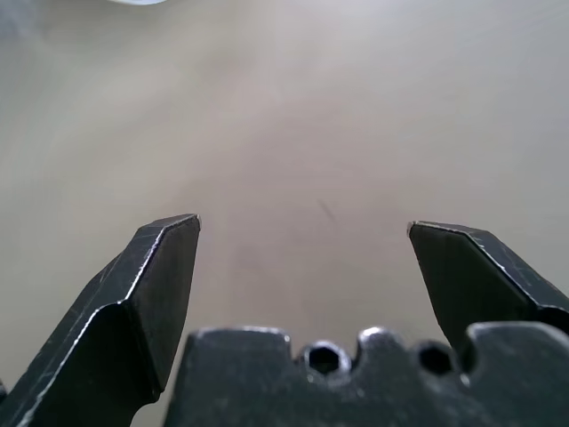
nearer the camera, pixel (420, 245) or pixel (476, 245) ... Pixel (476, 245).
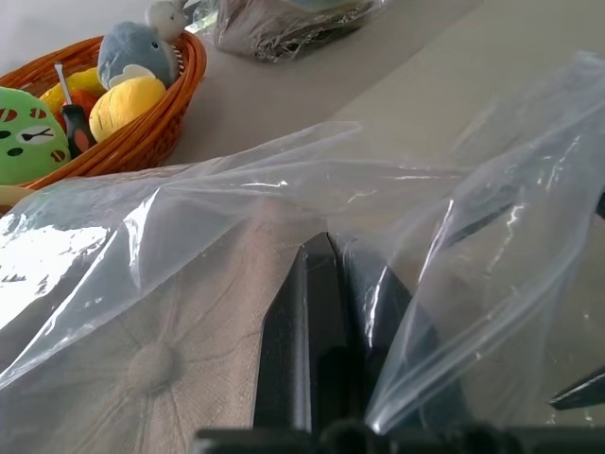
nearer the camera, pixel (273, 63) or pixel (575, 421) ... Pixel (575, 421).
